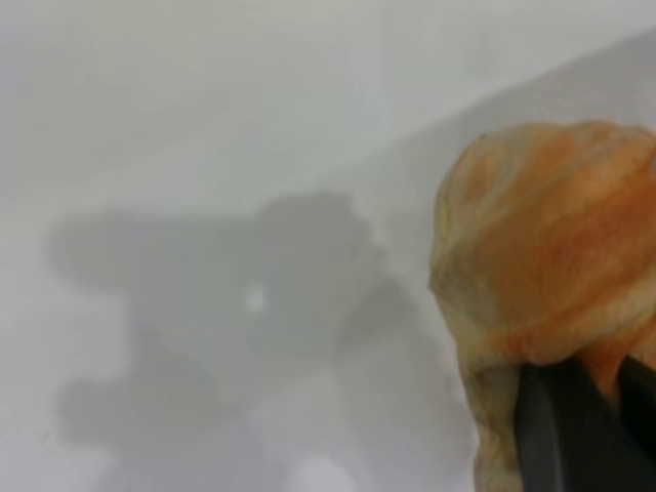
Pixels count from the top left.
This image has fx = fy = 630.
- distance camera to point <44, 129>: 0.268 metres
- point <227, 17> camera distance: 0.287 metres
- range to point <194, 63>: 0.283 metres
- point <181, 64> camera range: 0.282 metres
- point <337, 405> distance from lens: 0.286 metres
